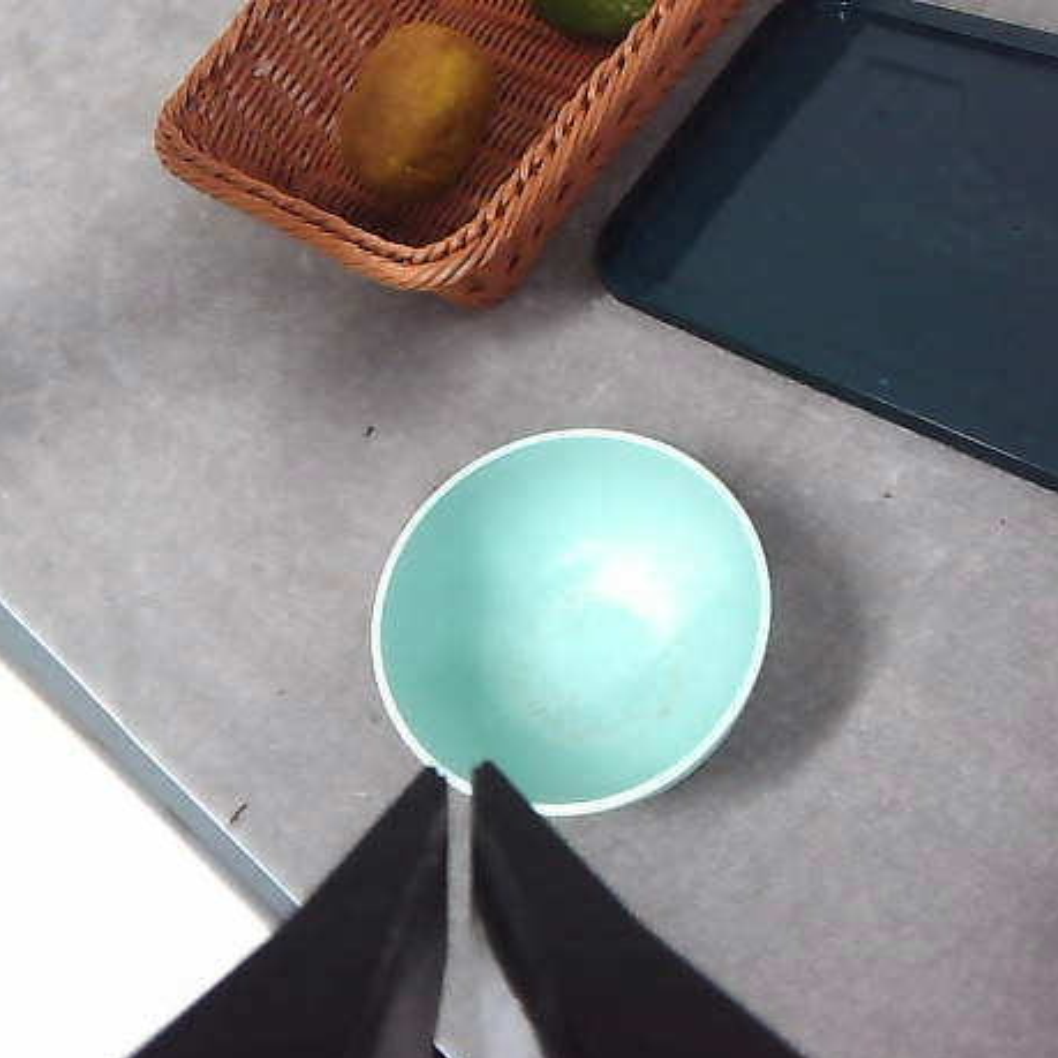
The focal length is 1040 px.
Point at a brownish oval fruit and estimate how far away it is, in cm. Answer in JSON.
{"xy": [416, 107], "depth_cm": 42.6}
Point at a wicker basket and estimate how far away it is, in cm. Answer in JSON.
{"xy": [482, 220], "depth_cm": 36.4}
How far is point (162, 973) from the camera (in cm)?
36.0
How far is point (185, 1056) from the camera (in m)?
0.069
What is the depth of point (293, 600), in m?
0.404
